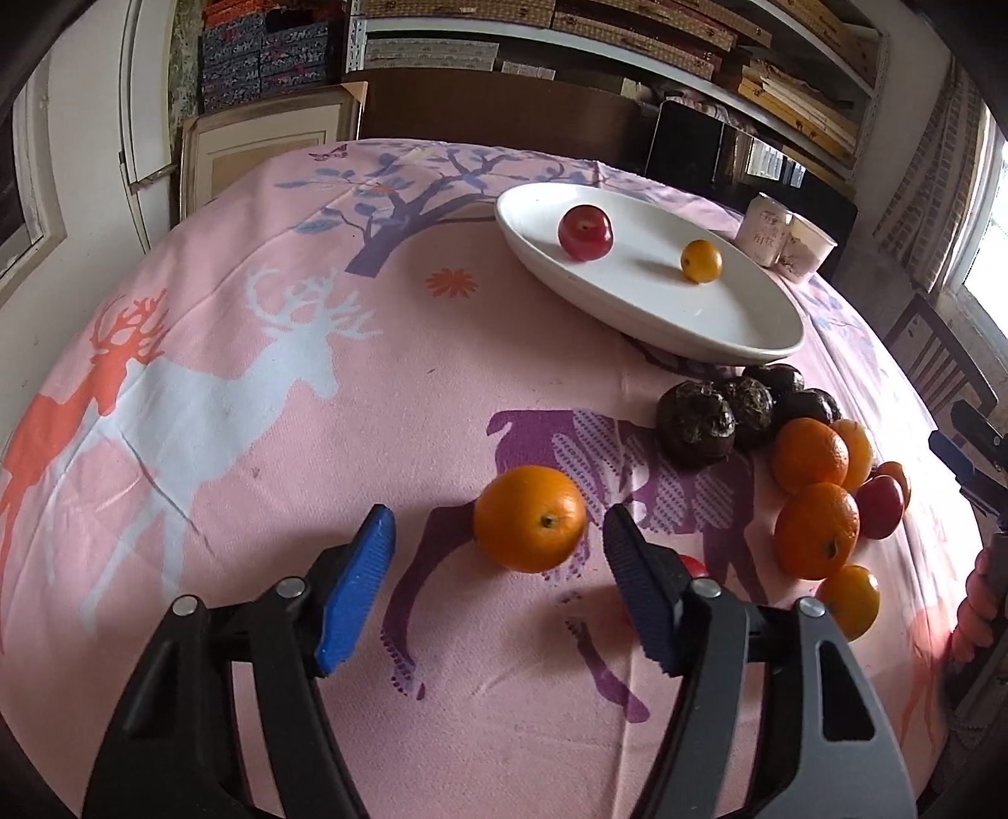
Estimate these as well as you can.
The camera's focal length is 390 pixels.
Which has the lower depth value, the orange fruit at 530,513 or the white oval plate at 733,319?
the orange fruit

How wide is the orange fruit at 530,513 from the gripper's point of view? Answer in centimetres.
approximately 3.4 cm

